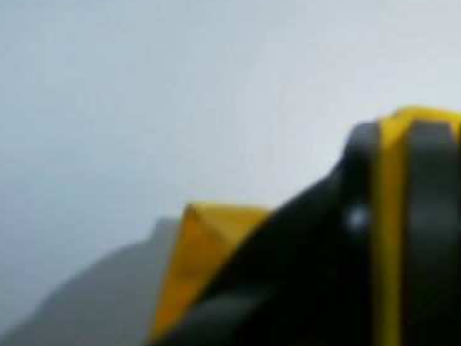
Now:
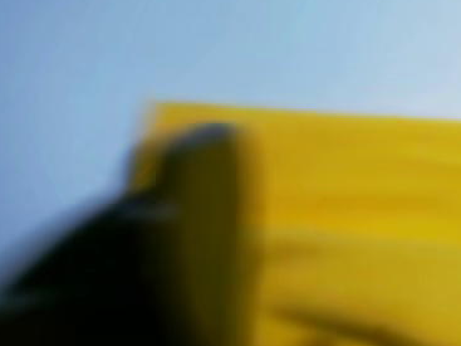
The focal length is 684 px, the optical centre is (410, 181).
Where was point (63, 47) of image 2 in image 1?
[10, 245]
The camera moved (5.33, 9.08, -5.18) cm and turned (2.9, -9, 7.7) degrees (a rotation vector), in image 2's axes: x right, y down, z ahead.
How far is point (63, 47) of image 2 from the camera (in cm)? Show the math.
Same point in image 1: (10, 245)
Lens distortion: small
With the camera's turn undone = (10, 245) rotated by (-2.9, 9, -7.7) degrees = (154, 317)
Parallax in y = 317 - 47 = 270 px
Pixels from centre = 317 - 181 = 136 px
Depth = (focal length × move down - pixels from centre × move ahead) / parallax = (684 × 9.08 - 136 × (-5.18)) / 270 = (6210.72 - (-704.48)) / 270 = 6915.2 / 270 = 25.6 cm
